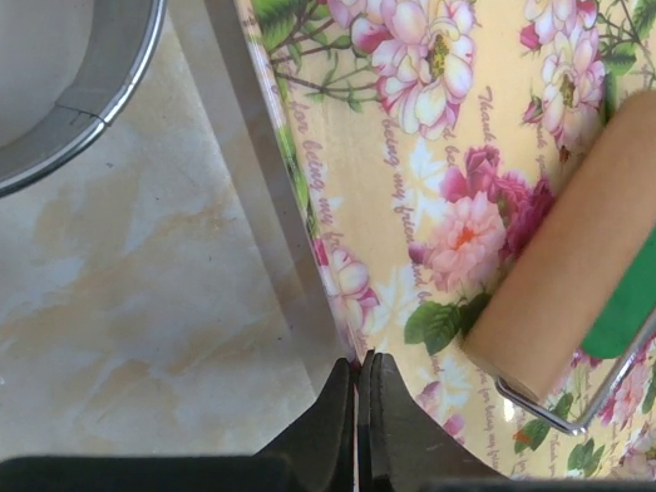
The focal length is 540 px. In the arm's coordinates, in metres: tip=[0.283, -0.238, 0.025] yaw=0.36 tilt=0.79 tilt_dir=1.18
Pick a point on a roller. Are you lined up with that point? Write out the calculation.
Roller: pixel (588, 291)
Where the gripper would land if lowered straight down: (343, 352)
Error right in the image: about 0.070 m
Error up in the image: about 0.014 m
Image right, in the arm's axes = (cos(yaw), sin(yaw)) = (cos(0.36), sin(0.36)) = (0.936, 0.352)
Image up, in the arm's axes = (-sin(yaw), cos(yaw)) = (-0.352, 0.936)
Move = error right * image right + error up * image up = 0.070 * (0.936, 0.352) + 0.014 * (-0.352, 0.936) = (0.061, 0.038) m
New position = tip + move = (0.283, -0.238) + (0.061, 0.038) = (0.344, -0.200) m
Length of the move = sqrt(0.061^2 + 0.038^2) = 0.072 m
Lined up (within 0.02 m)? 0.072 >= 0.02, so no
